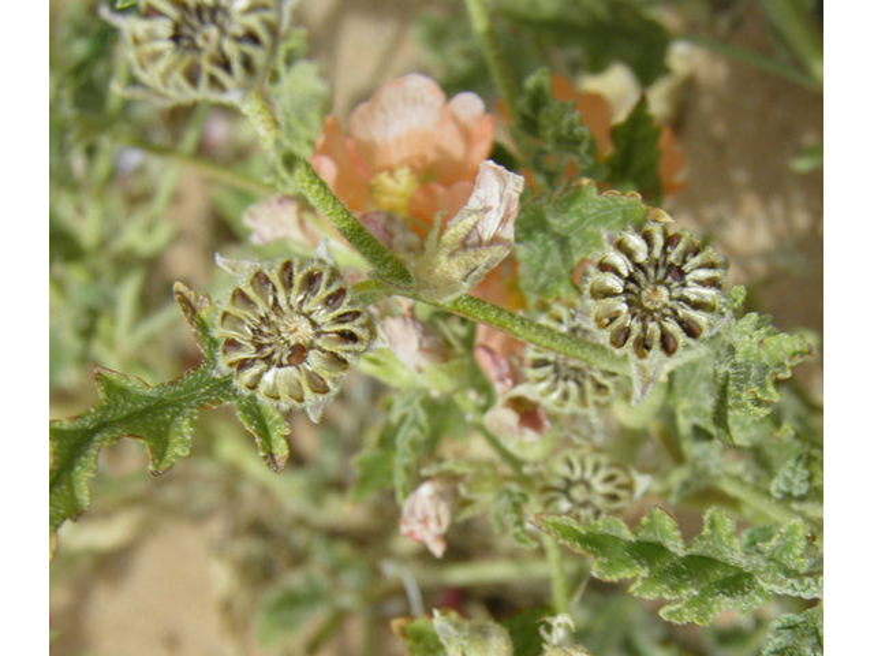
depth of the hairy leaf near x=694, y=563: 7 centimeters.
the seed capsule near x=292, y=331 distance from lens: 6 centimeters.
depth of the green stem near x=537, y=334: 7 centimeters.
